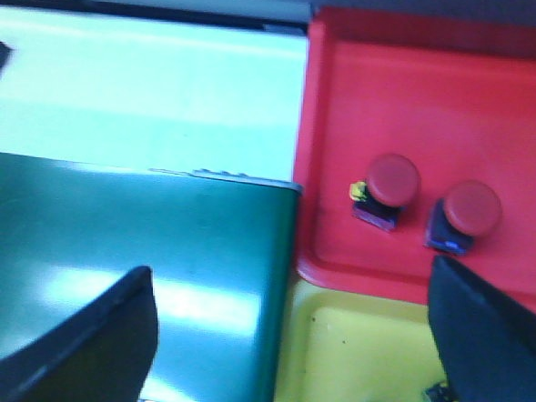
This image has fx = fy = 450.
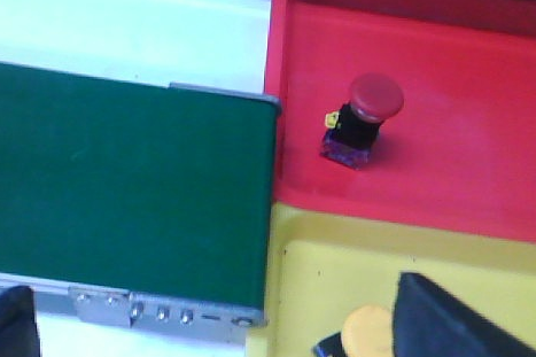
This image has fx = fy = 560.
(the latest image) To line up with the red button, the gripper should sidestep right.
